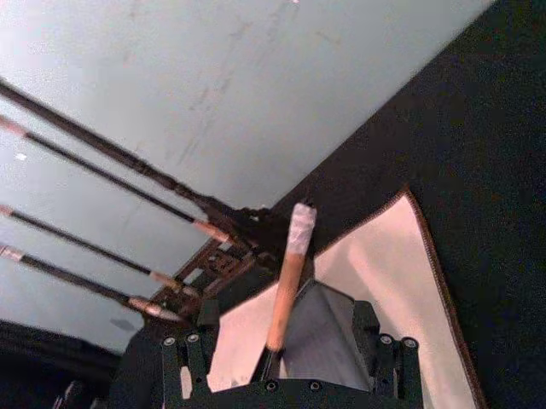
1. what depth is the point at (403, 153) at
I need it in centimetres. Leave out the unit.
33.1
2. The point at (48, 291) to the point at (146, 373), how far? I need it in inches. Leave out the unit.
13.2
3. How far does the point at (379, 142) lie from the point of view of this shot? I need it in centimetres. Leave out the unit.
37.7
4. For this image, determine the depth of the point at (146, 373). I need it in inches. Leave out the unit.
27.7
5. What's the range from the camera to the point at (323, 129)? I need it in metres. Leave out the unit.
0.445
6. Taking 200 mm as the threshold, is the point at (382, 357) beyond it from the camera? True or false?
False
